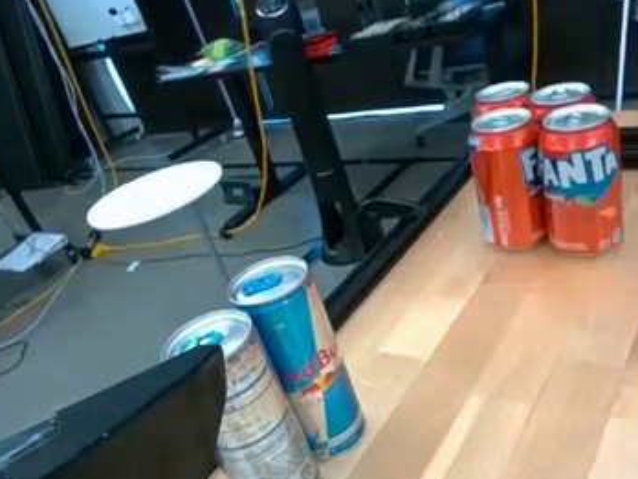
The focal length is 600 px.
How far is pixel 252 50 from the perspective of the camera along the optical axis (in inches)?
122.92

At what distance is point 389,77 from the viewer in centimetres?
405.5

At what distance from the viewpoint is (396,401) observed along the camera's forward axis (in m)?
0.442

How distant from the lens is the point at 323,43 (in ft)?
9.057

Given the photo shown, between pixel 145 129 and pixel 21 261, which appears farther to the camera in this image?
pixel 145 129

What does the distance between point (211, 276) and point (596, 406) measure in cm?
266.6

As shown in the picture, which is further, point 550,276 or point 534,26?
point 534,26

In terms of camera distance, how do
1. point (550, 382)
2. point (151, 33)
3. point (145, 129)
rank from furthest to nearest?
point (145, 129) > point (151, 33) > point (550, 382)

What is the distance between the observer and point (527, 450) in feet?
1.192

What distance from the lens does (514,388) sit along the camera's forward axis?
415 millimetres

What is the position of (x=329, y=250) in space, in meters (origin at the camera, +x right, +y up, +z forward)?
(0.055, -0.056, 2.873)

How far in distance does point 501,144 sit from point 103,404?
1.640ft

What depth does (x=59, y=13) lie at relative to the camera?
17.462 ft

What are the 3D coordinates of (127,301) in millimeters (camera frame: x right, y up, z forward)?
(-927, -308, 2963)

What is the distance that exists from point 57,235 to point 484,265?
3.536m

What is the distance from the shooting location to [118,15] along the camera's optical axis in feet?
17.163

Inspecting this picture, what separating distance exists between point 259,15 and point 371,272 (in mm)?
2190

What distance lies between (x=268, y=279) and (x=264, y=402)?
75 mm

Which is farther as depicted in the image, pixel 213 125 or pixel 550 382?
pixel 213 125

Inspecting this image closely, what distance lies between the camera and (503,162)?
1.751ft

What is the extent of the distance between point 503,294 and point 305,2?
2829mm

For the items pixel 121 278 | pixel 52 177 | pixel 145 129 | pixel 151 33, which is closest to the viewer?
pixel 121 278

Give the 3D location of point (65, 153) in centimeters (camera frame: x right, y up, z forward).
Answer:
(-190.5, 64.3, 467.5)
